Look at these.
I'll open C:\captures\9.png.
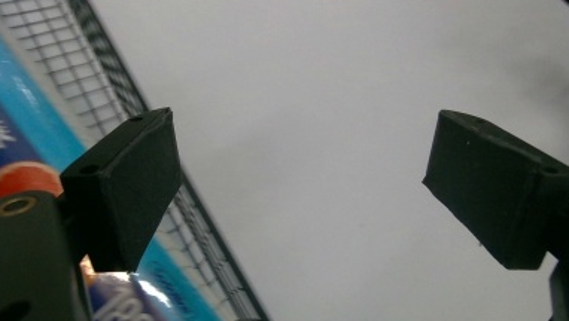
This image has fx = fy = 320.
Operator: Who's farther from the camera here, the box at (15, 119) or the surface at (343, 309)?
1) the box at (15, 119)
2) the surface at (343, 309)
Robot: 2
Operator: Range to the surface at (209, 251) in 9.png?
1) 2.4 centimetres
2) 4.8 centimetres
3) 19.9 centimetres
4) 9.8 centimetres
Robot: 3
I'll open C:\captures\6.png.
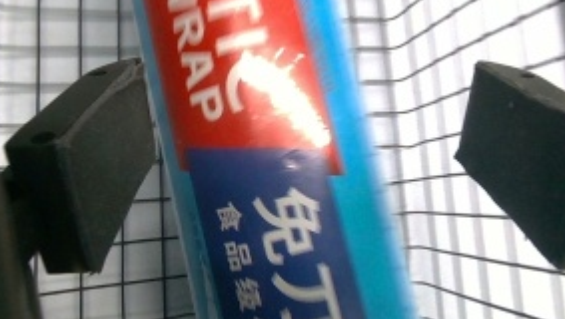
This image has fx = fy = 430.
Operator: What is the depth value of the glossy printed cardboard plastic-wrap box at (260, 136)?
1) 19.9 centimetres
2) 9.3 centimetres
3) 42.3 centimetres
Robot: 2
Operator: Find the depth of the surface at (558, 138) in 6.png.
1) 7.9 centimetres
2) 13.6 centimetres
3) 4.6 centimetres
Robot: 1
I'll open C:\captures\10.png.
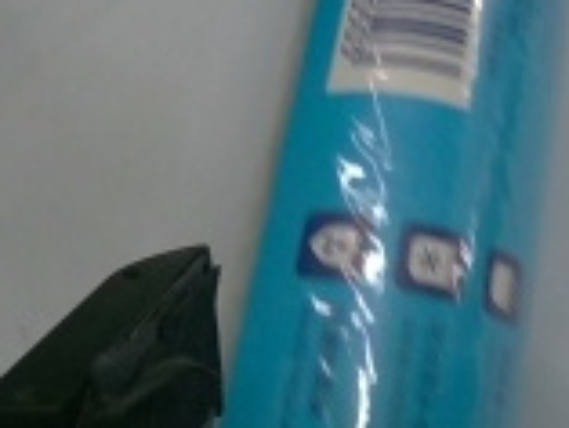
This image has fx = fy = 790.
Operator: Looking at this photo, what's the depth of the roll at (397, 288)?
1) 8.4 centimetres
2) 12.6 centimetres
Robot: 2
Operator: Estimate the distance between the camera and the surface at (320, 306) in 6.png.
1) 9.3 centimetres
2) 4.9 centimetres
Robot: 1
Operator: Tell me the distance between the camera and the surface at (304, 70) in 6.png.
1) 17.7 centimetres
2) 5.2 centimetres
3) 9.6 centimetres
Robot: 3
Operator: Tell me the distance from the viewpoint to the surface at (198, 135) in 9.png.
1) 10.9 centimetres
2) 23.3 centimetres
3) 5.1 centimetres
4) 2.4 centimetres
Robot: 2
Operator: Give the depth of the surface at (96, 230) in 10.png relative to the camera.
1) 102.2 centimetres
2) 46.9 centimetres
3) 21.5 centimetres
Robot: 3
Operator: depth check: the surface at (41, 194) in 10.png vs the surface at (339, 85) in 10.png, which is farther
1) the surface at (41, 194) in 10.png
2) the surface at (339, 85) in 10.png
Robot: 1
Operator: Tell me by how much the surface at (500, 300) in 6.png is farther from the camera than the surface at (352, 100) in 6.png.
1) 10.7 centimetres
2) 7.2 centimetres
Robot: 2
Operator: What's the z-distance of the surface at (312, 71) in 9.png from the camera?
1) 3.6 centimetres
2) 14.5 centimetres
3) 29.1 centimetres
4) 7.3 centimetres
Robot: 3
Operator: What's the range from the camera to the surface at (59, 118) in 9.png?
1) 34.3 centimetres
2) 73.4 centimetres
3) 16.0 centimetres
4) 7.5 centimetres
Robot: 3
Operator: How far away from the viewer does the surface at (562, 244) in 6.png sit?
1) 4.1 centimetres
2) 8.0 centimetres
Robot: 2
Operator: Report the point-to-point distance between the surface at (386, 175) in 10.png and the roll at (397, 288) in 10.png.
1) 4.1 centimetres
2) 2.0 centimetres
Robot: 2
